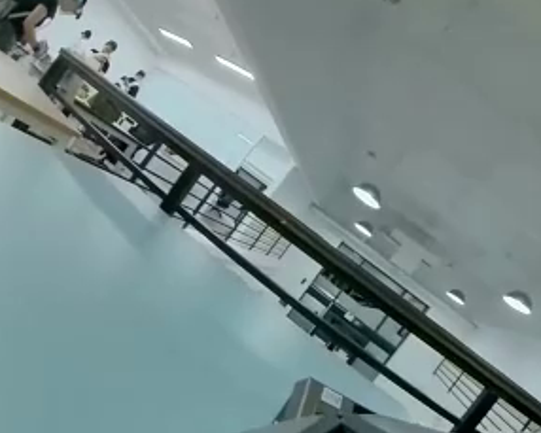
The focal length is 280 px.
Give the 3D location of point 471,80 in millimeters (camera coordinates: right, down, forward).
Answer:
(2012, -1551, 2469)

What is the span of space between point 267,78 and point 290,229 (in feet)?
9.702

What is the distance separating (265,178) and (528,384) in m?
6.602

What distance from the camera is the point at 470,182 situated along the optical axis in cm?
342.5

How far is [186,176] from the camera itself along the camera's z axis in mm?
1165

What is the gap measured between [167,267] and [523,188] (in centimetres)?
392.4

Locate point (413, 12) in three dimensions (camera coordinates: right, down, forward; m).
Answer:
(1.308, -2.170, 2.452)

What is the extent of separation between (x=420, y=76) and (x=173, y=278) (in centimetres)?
354.9

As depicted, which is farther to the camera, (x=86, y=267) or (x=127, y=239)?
(x=127, y=239)

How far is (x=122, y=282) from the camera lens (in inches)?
17.09

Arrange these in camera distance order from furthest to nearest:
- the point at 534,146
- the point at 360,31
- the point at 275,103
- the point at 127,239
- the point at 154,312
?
1. the point at 275,103
2. the point at 360,31
3. the point at 534,146
4. the point at 127,239
5. the point at 154,312

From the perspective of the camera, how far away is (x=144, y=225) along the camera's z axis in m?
0.765

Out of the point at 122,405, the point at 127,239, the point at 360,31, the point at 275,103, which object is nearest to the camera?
the point at 122,405

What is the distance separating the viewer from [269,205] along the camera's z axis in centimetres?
102.8

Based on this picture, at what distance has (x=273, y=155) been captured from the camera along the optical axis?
6.319 m

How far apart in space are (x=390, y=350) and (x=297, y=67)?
20.423ft

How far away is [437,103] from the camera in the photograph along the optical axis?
9.958 ft

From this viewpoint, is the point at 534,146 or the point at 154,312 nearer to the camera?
the point at 154,312

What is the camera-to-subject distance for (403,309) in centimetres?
80.6

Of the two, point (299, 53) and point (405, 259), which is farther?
point (405, 259)

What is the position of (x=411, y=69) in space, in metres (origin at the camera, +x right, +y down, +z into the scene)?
(1.557, -1.820, 3.007)

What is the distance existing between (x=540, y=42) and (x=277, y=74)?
9.013ft

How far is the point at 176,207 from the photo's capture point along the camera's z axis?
3.814 feet
